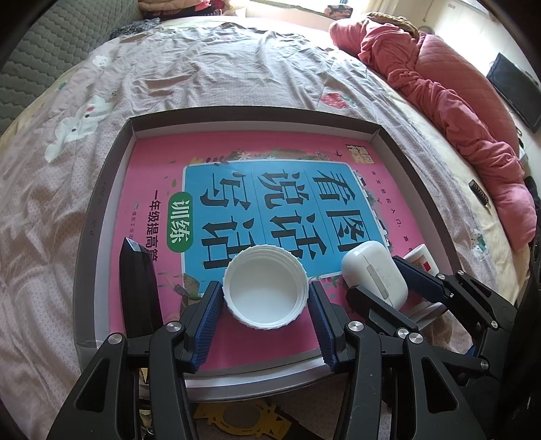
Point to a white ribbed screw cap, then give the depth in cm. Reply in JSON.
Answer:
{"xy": [265, 288], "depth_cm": 11.9}

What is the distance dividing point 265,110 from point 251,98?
0.287 ft

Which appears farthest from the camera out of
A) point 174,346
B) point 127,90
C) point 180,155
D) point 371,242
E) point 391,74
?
point 391,74

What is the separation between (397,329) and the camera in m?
0.08

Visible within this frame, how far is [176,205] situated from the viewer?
15.0 centimetres

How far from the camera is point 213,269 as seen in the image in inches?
5.24

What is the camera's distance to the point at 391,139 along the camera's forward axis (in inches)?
8.31

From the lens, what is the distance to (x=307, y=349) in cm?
11.9

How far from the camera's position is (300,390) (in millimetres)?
110

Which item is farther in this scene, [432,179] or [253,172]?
[432,179]

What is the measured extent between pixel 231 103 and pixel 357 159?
0.18 m

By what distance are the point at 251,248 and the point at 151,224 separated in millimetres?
80

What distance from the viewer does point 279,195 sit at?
16.9cm

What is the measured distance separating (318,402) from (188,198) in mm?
183

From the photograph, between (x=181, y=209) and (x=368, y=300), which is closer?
(x=368, y=300)

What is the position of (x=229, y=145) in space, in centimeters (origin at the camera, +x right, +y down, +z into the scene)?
(-3.7, -8.5, 18.9)

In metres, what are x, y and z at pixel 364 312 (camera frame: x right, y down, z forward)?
(0.063, 0.052, 0.116)

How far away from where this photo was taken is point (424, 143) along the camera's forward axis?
0.32 meters

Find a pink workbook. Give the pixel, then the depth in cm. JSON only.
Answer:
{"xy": [236, 162], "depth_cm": 18.0}

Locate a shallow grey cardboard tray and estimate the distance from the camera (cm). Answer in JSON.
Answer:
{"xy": [111, 176], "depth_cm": 13.3}
